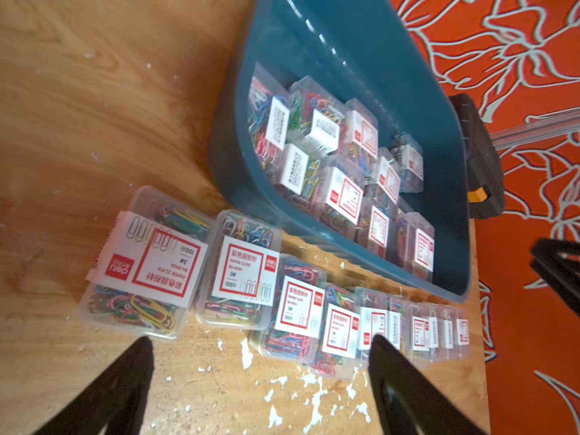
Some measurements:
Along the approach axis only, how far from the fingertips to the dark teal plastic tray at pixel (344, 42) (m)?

0.268

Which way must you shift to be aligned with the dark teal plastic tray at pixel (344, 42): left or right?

right

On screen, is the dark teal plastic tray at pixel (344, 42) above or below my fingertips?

above

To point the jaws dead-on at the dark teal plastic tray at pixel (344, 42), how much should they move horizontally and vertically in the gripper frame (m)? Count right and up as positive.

[0.096, 0.122]

